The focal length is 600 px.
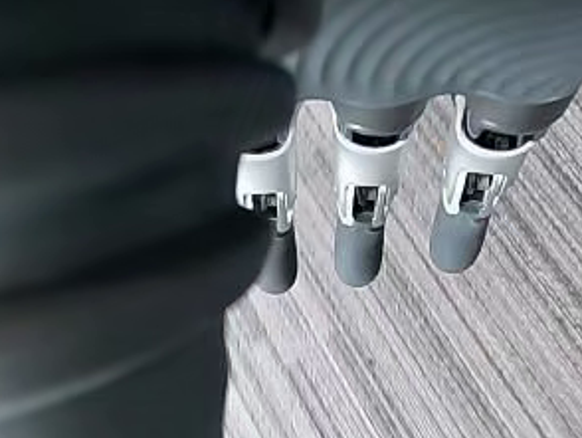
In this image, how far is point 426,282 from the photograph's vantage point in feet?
2.051

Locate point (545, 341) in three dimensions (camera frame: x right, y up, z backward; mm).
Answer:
(242, -116, -549)

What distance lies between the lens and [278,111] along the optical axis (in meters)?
0.068

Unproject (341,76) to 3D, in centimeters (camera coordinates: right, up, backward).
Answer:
(0.7, 1.8, -8.4)

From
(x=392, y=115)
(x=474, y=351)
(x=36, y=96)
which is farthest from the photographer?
(x=474, y=351)

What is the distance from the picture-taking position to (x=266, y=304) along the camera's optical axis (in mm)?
712

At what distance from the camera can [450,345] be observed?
0.588 m

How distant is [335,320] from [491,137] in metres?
0.539

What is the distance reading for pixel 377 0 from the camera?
7.2cm

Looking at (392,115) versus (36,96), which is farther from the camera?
(392,115)

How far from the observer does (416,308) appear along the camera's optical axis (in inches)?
24.26

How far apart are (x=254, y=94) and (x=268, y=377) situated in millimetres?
646

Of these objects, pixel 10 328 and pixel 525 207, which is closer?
pixel 10 328

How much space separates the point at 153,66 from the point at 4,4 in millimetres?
11

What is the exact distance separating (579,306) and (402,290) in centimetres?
17.3

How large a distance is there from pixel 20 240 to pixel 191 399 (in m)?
0.022

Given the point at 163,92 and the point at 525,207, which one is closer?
the point at 163,92

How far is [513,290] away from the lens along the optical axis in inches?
22.71

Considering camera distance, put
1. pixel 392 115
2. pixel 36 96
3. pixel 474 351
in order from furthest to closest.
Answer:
pixel 474 351 > pixel 392 115 > pixel 36 96

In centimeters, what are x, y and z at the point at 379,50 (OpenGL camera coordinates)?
(1.1, 2.1, -8.0)

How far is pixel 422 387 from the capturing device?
23.16 inches

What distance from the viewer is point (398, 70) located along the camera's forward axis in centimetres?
8.4
